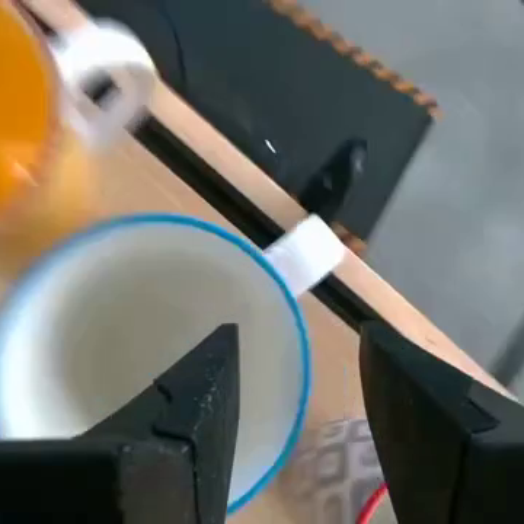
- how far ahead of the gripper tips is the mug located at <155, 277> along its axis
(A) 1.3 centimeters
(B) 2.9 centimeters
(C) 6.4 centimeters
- B
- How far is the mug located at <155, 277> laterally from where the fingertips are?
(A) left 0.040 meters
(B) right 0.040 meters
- A
